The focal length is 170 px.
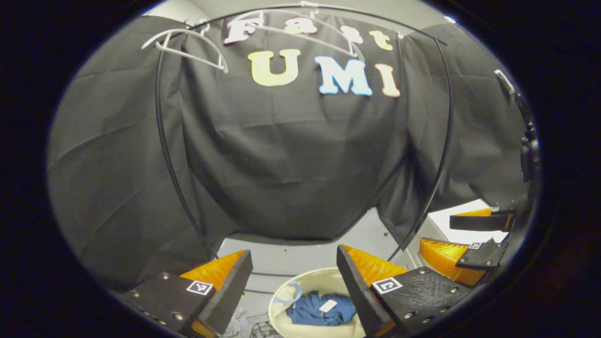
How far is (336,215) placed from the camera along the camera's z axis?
109.5 centimetres

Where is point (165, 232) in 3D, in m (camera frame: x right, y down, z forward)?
(-0.685, 0.377, 0.580)

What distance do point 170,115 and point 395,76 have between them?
1577mm

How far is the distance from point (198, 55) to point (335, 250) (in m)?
1.79

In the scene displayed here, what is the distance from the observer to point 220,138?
2.851 ft

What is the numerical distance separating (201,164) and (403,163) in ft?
4.89

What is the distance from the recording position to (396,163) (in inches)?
45.95

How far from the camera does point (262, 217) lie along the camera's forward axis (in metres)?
1.03

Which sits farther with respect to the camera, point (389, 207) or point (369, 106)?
point (389, 207)

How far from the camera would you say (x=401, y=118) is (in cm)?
104.6

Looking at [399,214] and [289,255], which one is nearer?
[289,255]

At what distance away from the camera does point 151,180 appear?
1.881ft

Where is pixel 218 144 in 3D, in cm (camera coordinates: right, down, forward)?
(-48.3, -16.3, 88.6)

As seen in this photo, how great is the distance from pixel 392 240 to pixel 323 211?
66.0 cm

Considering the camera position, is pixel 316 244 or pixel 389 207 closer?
pixel 316 244

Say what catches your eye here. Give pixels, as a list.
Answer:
- blue clothes [320, 310]
- laundry hamper [315, 334]

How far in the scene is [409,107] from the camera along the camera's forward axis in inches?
38.67

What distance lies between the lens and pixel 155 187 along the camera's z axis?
1.939 ft
